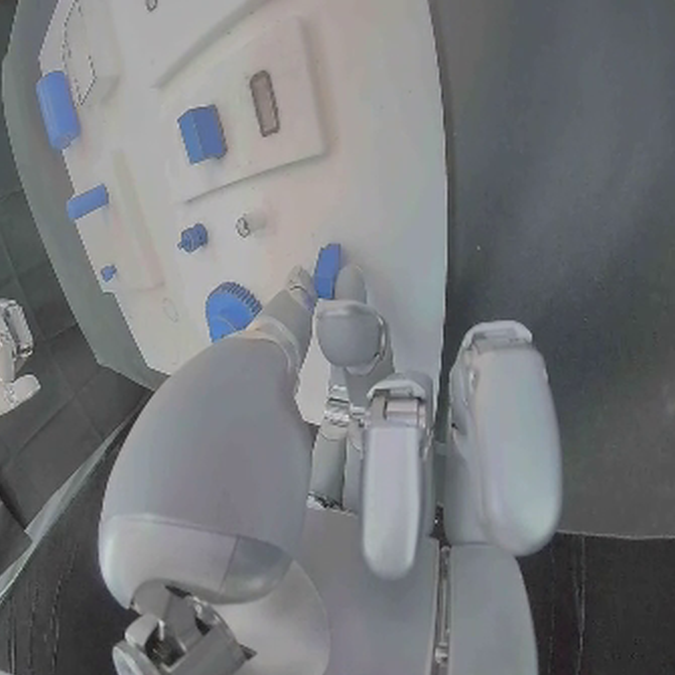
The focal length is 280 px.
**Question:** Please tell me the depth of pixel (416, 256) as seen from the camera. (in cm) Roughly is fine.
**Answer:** 13 centimeters

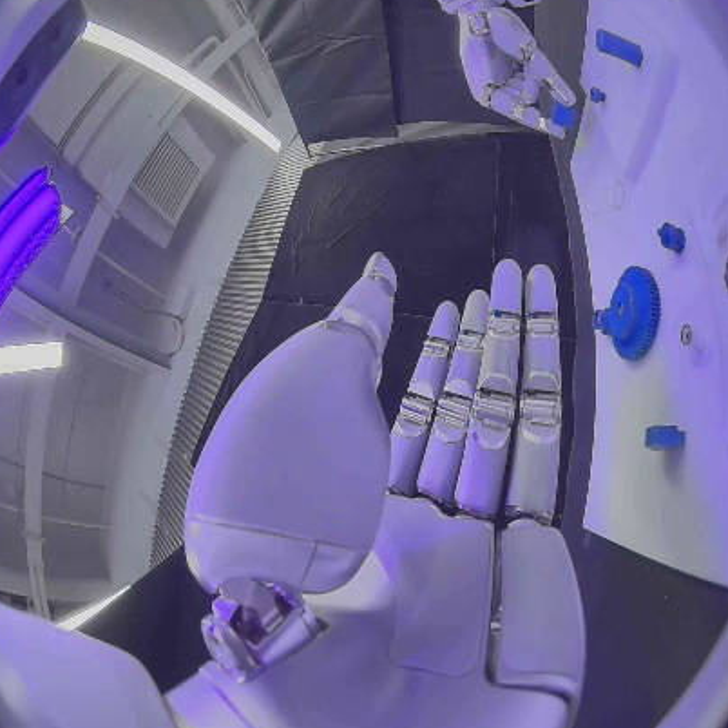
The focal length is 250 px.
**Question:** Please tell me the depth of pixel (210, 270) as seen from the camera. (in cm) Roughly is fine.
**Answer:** 139 centimeters

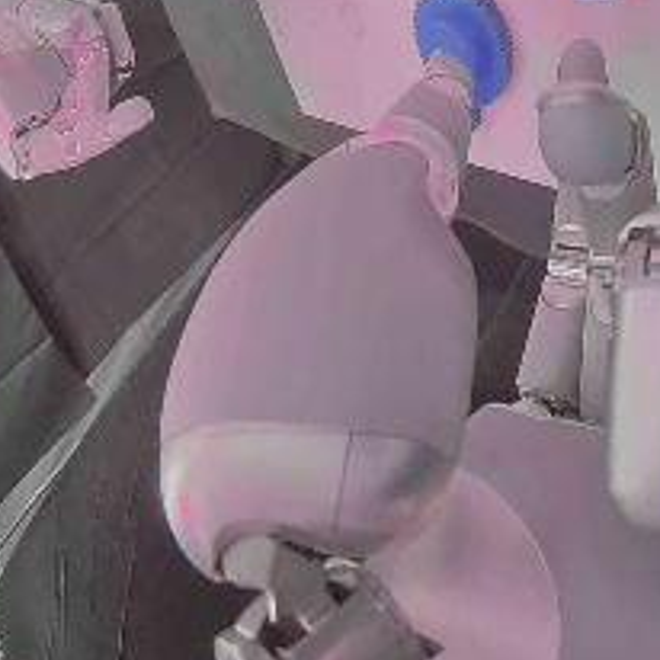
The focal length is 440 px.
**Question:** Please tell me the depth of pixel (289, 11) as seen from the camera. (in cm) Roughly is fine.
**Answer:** 32 centimeters

